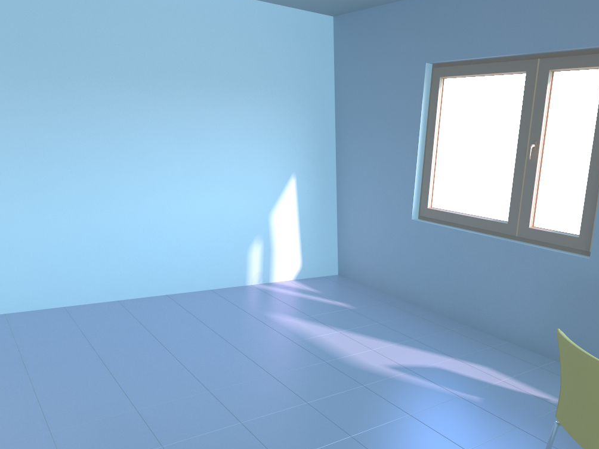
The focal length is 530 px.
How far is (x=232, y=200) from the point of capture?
4.58 m

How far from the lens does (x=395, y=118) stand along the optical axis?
451cm

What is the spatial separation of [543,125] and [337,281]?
2.32 m

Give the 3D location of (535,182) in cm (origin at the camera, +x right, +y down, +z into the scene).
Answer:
(159, -28, 356)

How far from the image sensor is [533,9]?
11.3 feet

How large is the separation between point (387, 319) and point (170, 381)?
182 centimetres

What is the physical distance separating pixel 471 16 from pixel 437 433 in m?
2.89

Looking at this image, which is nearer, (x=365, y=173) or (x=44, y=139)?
(x=44, y=139)

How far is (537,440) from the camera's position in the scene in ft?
8.24

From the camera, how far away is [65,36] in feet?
12.4

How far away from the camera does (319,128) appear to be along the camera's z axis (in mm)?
5077

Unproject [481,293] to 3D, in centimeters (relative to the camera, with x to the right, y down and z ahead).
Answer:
(134, 51, 389)

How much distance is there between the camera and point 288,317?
3993mm

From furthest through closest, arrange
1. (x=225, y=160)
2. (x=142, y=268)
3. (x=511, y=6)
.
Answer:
(x=225, y=160) > (x=142, y=268) > (x=511, y=6)

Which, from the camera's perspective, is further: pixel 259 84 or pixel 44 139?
pixel 259 84

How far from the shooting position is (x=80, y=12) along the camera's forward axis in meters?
3.82

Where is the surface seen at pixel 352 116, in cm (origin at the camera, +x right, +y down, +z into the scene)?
(50, -101, 497)

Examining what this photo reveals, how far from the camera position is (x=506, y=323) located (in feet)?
12.2

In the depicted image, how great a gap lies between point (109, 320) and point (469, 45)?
10.7 ft

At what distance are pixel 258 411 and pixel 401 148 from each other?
2649 mm

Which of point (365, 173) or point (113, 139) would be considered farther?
point (365, 173)

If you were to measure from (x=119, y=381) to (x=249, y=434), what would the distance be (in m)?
0.87

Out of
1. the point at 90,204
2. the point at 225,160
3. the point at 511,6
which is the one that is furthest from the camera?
the point at 225,160
